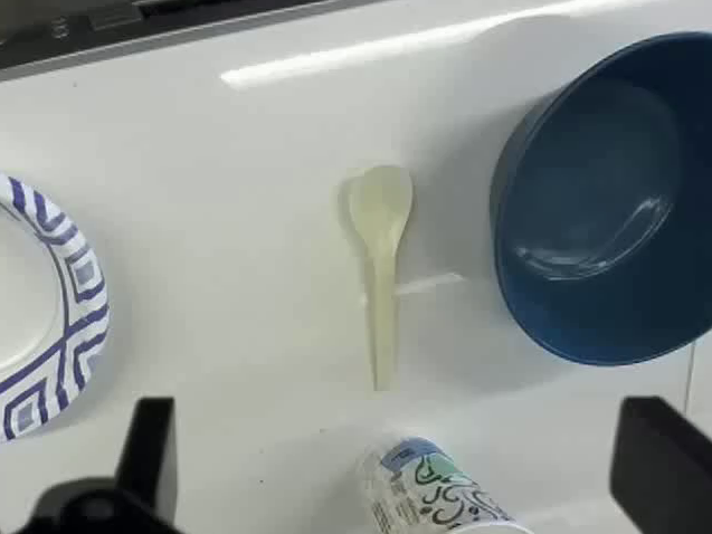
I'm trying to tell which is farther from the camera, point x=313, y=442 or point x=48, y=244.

point x=313, y=442

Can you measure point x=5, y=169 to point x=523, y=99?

10.9 in

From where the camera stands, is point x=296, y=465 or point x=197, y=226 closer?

point x=197, y=226

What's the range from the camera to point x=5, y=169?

15.5 in

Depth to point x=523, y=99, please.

18.5 in

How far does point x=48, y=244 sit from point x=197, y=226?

3.2 in

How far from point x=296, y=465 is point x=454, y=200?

7.5 in

